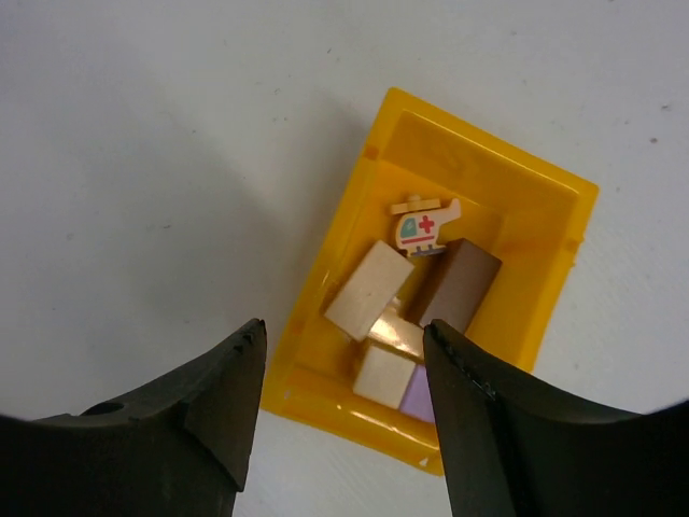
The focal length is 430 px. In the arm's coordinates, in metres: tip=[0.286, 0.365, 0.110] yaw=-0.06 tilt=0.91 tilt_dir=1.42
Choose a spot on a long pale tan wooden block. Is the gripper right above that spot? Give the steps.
Long pale tan wooden block: at (369, 289)
Where the gripper would land: (325, 310)
Offset right in the picture ≈ 0.026 m
Offset up in the picture ≈ 0.013 m
Picture right, in the arm's axes = (cos(yaw), sin(yaw)) = (cos(-0.06), sin(-0.06)) = (0.998, -0.060)
Picture up, in the arm's axes = (-sin(yaw), cos(yaw)) = (0.060, 0.998)
Move = offset right × picture right + offset up × picture up = 0.026 × (0.998, -0.060) + 0.013 × (0.060, 0.998) = (0.027, 0.011) m
Goal = tip + move = (0.286, 0.365) + (0.027, 0.011) = (0.313, 0.376) m
Distance to move = √(0.027² + 0.011²) = 0.029 m
Lined up (within 0.02 m)? 0.029 ≥ 0.02, so no
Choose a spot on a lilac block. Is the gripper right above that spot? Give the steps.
Lilac block: at (412, 403)
Where the gripper would land: (325, 310)
Offset right in the picture ≈ 0.047 m
Offset up in the picture ≈ -0.052 m
Picture right, in the arm's axes = (cos(yaw), sin(yaw)) = (cos(-0.06), sin(-0.06)) = (0.998, -0.060)
Picture up, in the arm's axes = (-sin(yaw), cos(yaw)) = (0.060, 0.998)
Move = offset right × picture right + offset up × picture up = 0.047 × (0.998, -0.060) + (-0.052) × (0.060, 0.998) = (0.044, -0.055) m
Goal = tip + move = (0.286, 0.365) + (0.044, -0.055) = (0.330, 0.310) m
Distance to move = √(0.044² + (-0.055)²) = 0.070 m
Lined up (within 0.02 m)? 0.070 ≥ 0.02, so no
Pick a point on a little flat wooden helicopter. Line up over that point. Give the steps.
Little flat wooden helicopter: at (425, 225)
Where the gripper would land: (325, 310)
Offset right in the picture ≈ 0.062 m
Offset up in the picture ≈ 0.052 m
Picture right, in the arm's axes = (cos(yaw), sin(yaw)) = (cos(-0.06), sin(-0.06)) = (0.998, -0.060)
Picture up, in the arm's axes = (-sin(yaw), cos(yaw)) = (0.060, 0.998)
Move = offset right × picture right + offset up × picture up = 0.062 × (0.998, -0.060) + 0.052 × (0.060, 0.998) = (0.065, 0.048) m
Goal = tip + move = (0.286, 0.365) + (0.065, 0.048) = (0.351, 0.413) m
Distance to move = √(0.065² + 0.048²) = 0.081 m
Lined up before moving (within 0.02 m)? 0.081 ≥ 0.02, so no
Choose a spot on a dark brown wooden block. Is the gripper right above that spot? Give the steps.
Dark brown wooden block: at (461, 285)
Where the gripper would land: (325, 310)
Offset right in the picture ≈ 0.079 m
Offset up in the picture ≈ 0.014 m
Picture right, in the arm's axes = (cos(yaw), sin(yaw)) = (cos(-0.06), sin(-0.06)) = (0.998, -0.060)
Picture up, in the arm's axes = (-sin(yaw), cos(yaw)) = (0.060, 0.998)
Move = offset right × picture right + offset up × picture up = 0.079 × (0.998, -0.060) + 0.014 × (0.060, 0.998) = (0.080, 0.009) m
Goal = tip + move = (0.286, 0.365) + (0.080, 0.009) = (0.366, 0.374) m
Distance to move = √(0.080² + 0.009²) = 0.081 m
Lined up (within 0.02 m)? 0.081 ≥ 0.02, so no
